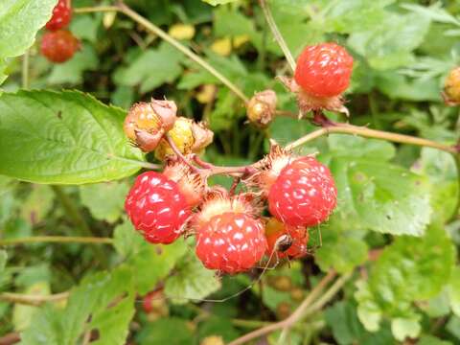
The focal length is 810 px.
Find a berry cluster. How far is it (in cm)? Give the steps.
Pixel: (262, 179)
Endpoints: (145, 235), (344, 108)
Apparent size = sqrt((344 - 145)^2 + (235 - 108)^2) = 236 px
Real size ≈ 4.8 cm
Distance from the camera = focal length * real size / apparent size = 810 * 4.8 / 236 = 16.5 cm
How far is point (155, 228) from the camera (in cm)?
15.8
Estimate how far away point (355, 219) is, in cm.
20.1
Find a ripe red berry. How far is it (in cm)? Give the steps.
Pixel: (228, 234)
Endpoints: (216, 194), (241, 271)
Apparent size = sqrt((241 - 216)^2 + (271 - 194)^2) = 81 px
Real size ≈ 1.6 cm
Distance from the camera = focal length * real size / apparent size = 810 * 1.6 / 81 = 16.0 cm
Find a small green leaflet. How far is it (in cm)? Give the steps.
Pixel: (377, 188)
Endpoints: (328, 142), (423, 231)
Apparent size = sqrt((423 - 328)^2 + (231 - 142)^2) = 130 px
Real size ≈ 3.3 cm
Distance from the camera = focal length * real size / apparent size = 810 * 3.3 / 130 = 20.6 cm
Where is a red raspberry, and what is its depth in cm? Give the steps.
Pixel: (157, 207)
Endpoints: (142, 173), (172, 241)
Apparent size = sqrt((172 - 142)^2 + (241 - 173)^2) = 74 px
Real size ≈ 1.5 cm
Distance from the camera = focal length * real size / apparent size = 810 * 1.5 / 74 = 16.4 cm
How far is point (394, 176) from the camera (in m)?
0.207
